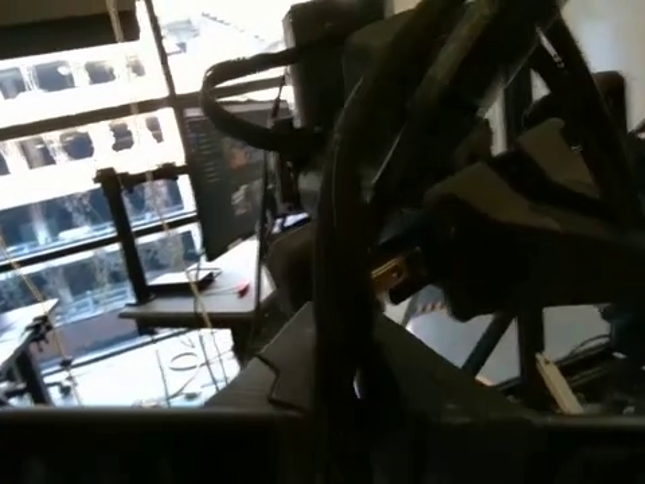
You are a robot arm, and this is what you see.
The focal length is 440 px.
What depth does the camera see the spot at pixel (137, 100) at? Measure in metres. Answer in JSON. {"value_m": 3.00}
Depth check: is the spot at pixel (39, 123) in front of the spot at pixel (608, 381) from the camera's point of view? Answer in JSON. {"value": false}
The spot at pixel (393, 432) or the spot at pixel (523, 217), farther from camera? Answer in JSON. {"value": "spot at pixel (523, 217)"}
